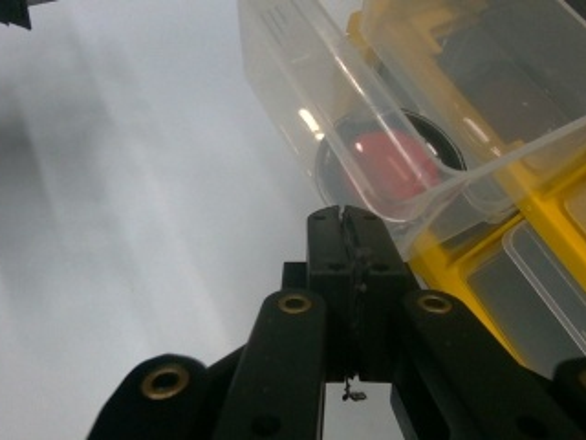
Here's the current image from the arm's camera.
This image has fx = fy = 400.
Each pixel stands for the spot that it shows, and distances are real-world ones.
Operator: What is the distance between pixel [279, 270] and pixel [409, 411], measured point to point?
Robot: 203 millimeters
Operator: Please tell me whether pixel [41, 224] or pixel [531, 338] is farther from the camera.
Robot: pixel [41, 224]
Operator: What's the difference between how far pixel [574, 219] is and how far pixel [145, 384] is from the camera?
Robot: 103 millimeters
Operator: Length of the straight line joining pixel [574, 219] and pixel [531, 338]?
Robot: 86 millimeters
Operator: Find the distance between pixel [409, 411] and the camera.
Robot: 71 millimeters
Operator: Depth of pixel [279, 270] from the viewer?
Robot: 272 millimeters
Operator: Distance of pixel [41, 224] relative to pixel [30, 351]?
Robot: 84 millimeters
